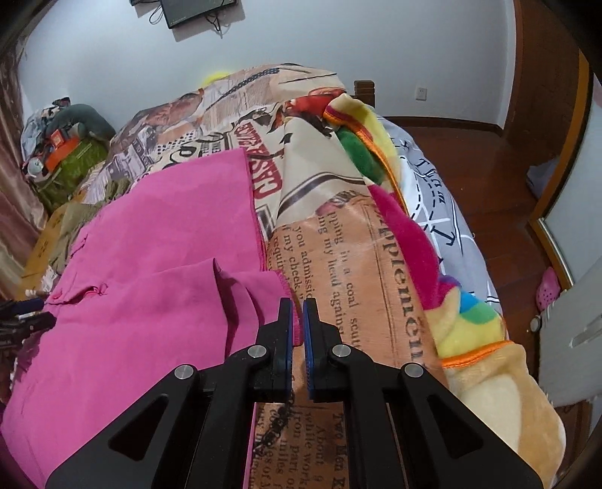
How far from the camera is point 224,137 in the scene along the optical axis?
0.342m

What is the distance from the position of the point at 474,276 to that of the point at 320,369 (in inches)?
8.50

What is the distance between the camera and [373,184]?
0.800 ft

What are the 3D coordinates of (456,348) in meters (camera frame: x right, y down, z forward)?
(0.114, 0.069, 0.123)

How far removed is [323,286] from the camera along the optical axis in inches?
7.16

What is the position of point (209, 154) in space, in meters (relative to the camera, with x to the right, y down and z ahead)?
(-0.110, -0.125, 0.272)

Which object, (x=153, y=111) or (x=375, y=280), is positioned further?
(x=153, y=111)

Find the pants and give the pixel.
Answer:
[151, 271]

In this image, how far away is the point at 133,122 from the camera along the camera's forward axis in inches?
21.46

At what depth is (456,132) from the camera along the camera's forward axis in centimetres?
127.5

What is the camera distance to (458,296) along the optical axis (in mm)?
145

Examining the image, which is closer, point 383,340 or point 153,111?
point 383,340

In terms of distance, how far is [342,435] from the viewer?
11.0 centimetres

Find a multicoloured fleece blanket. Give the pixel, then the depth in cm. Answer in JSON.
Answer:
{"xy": [462, 323], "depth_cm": 13.6}

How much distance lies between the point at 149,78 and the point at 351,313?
164.8 centimetres

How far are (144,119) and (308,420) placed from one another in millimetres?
819

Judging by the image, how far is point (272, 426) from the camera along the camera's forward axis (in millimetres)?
124

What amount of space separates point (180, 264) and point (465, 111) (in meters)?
2.064

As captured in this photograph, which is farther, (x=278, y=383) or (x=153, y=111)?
(x=153, y=111)
